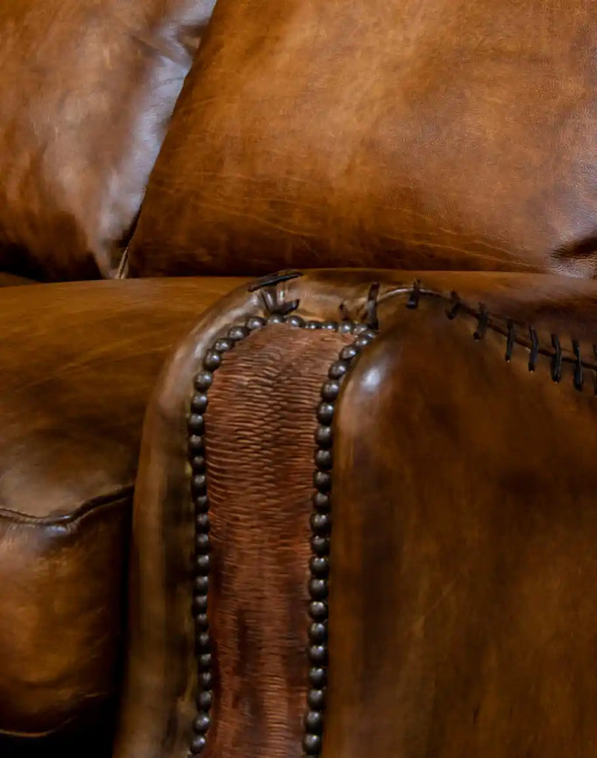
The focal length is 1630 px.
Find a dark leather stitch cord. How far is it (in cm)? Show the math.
Pixel: (556, 359)
Edge pixels: (556, 334), (557, 382)
Span in pixels = sqrt((557 - 556)^2 + (382 - 334)^2) = 48 px
Actual span: about 2.6 cm
Depth = focal length * actual span / span in pixels = 1630 * 2.6 / 48 = 88.3 cm
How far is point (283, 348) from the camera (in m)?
0.828
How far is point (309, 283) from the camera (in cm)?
84.9
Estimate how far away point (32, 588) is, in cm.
85.6
